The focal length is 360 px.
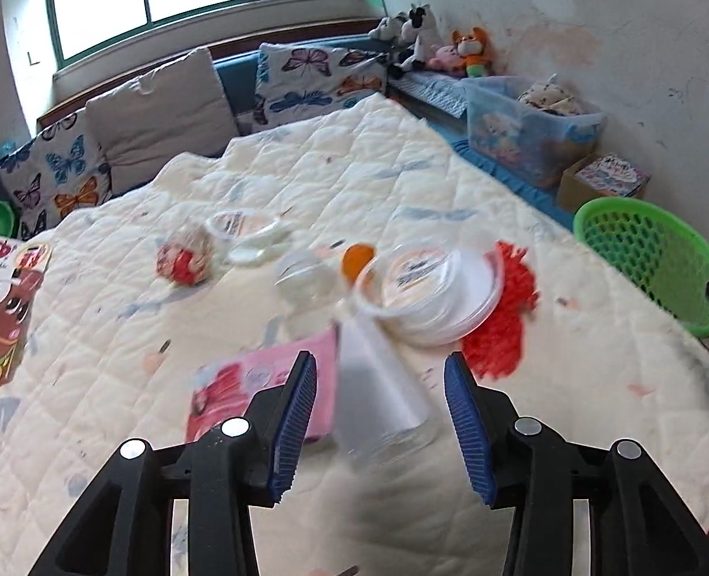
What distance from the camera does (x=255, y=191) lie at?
1.375 ft

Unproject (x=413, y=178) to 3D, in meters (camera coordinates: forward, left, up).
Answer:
(0.413, -0.071, 0.133)

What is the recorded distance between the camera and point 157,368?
24.7cm

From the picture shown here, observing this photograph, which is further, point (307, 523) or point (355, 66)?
point (355, 66)

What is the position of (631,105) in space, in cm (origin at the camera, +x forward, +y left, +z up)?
(71.7, -82.2, 54.1)

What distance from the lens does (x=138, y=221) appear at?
0.402 meters

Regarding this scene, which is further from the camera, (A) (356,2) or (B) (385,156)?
(A) (356,2)

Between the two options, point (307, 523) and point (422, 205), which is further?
point (422, 205)

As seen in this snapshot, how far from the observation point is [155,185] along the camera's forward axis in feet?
1.539

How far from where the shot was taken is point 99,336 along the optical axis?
0.276 meters

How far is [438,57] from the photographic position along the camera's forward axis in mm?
1262

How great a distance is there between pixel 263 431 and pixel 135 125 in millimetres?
1551

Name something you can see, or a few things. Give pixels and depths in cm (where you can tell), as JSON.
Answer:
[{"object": "pink carton", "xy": [323, 381]}, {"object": "white quilt", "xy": [90, 456]}, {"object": "red mesh net", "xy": [500, 318]}, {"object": "clear plastic bottle", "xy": [379, 387]}, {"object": "red-and-white wrapper", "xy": [185, 263], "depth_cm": 28.6}, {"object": "orange cap", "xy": [359, 260], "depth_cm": 25.4}]

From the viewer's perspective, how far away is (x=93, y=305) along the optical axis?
0.305 meters

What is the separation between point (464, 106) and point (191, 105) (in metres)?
1.079

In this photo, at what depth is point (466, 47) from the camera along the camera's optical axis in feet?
3.805

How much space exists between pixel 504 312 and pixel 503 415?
155 mm

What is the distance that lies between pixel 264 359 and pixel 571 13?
129.7 cm
